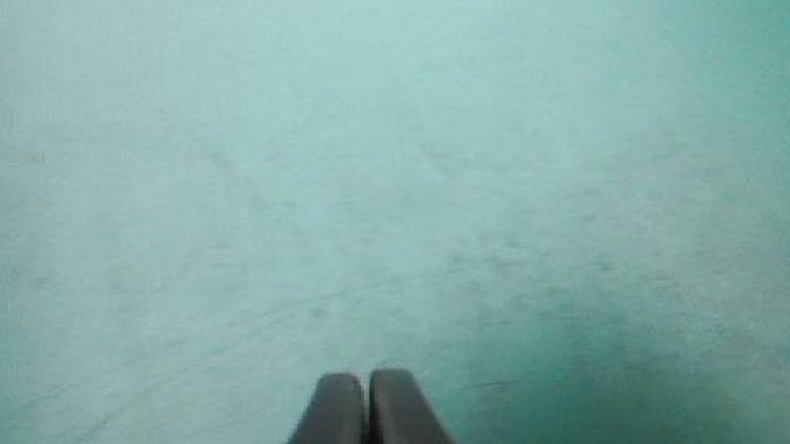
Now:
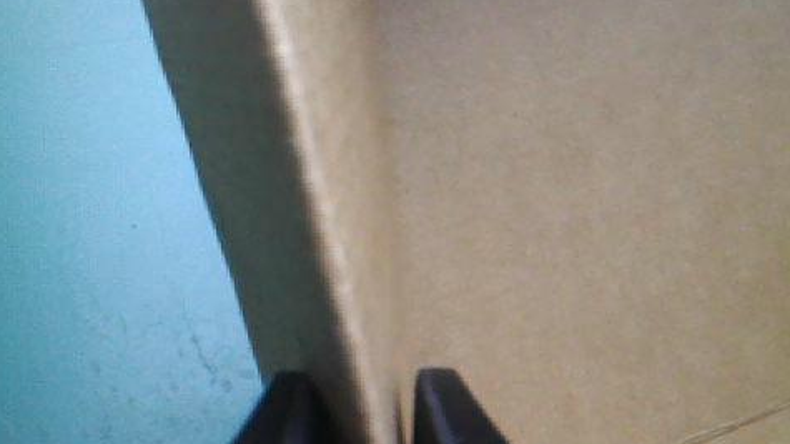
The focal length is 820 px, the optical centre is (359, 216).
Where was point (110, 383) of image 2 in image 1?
[372, 190]
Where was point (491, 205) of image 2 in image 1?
out of view
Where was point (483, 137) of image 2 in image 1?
out of view
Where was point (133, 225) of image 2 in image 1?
[364, 47]
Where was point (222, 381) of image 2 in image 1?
[472, 197]
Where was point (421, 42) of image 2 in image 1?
out of view
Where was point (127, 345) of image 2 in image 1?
[380, 156]
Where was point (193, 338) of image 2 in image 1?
[439, 156]
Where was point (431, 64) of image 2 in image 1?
out of view
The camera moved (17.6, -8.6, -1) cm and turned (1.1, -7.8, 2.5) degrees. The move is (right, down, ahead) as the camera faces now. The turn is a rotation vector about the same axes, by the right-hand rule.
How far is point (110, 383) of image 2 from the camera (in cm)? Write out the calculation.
Same point in image 1: (372, 190)
Lens distortion: small
Without the rotation = (372, 190) rotated by (-1.1, 7.8, -2.5) degrees = (484, 203)
Disparity in x = 484 − 110 = 374 px
Pixels from centre = 484 − 359 = 125 px
Depth = (focal length × move right − pixels from centre × move ahead) / disparity = (820 × 17.6 − 125 × (-1)) / 374 = (14432 − (-125)) / 374 = 14557 / 374 = 38.9 cm
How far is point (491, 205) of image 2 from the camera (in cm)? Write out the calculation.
Same point in image 1: out of view, so can't triangulate
Depth ≈ 19.2 cm
